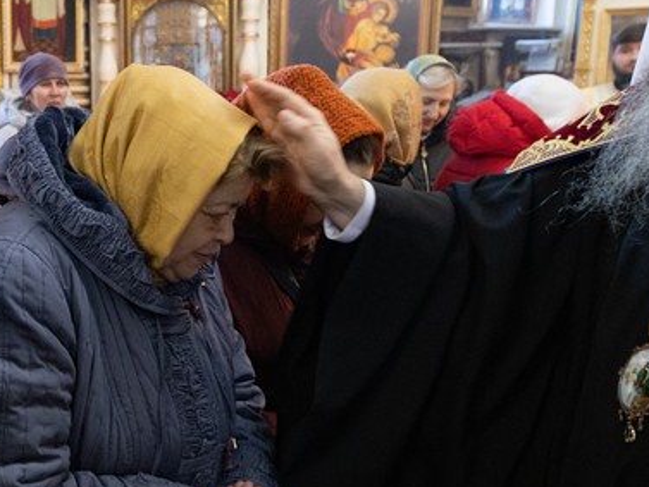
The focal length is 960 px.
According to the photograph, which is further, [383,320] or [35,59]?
[35,59]

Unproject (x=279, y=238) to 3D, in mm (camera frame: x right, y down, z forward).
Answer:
(-132, -13, 2573)

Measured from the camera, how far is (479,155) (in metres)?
4.26

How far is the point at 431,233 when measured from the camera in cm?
187

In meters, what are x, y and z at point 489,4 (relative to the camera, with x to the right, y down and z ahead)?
(2.76, -4.35, 19.26)

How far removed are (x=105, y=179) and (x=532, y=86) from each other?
13.6 feet

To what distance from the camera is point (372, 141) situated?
309cm

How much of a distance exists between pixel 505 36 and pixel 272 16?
8.00 meters

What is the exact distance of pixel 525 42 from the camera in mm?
18241

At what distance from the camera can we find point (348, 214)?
1.86m

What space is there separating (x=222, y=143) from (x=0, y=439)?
0.64m

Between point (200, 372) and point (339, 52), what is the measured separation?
9.98 metres

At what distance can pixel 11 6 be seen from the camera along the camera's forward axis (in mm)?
11070

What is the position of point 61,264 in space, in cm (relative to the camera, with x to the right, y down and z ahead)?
(-46, 3, 164)

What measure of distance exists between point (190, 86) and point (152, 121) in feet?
0.32

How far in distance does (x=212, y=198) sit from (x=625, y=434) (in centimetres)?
79

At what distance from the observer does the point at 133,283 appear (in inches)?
67.6

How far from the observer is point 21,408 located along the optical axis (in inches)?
59.6

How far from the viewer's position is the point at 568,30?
18.3 metres
